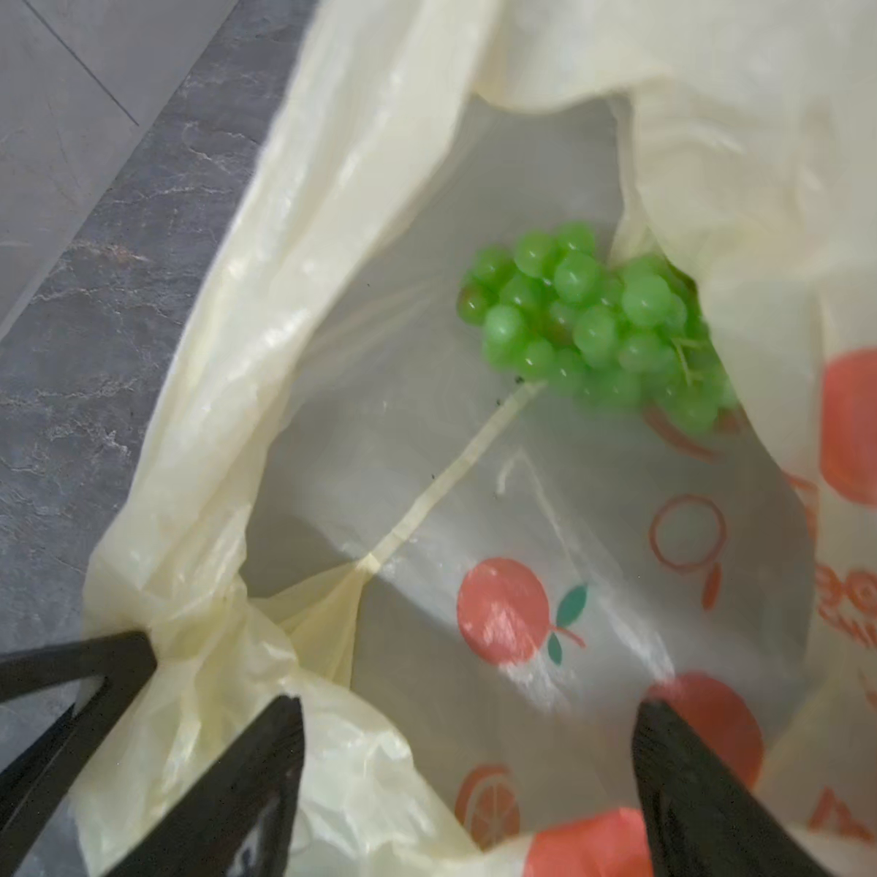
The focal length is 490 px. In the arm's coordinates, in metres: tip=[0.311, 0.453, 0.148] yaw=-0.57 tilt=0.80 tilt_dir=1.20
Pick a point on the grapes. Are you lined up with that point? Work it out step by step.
Grapes: at (598, 326)
Going straight down, the gripper lands at: (525, 654)
Gap right in the picture ≈ 0.038 m
Gap up in the picture ≈ 0.117 m
Picture right, in the arm's axes = (cos(yaw), sin(yaw)) = (cos(-0.57), sin(-0.57)) = (0.842, -0.540)
Picture up, in the arm's axes = (-sin(yaw), cos(yaw)) = (0.540, 0.842)
Move = gap right × picture right + gap up × picture up = 0.038 × (0.842, -0.540) + 0.117 × (0.540, 0.842) = (0.095, 0.078) m
Goal = tip + move = (0.311, 0.453) + (0.095, 0.078) = (0.406, 0.531) m
Distance to move = √(0.095² + 0.078²) = 0.123 m
Lined up (within 0.02 m)? 0.123 ≥ 0.02, so no
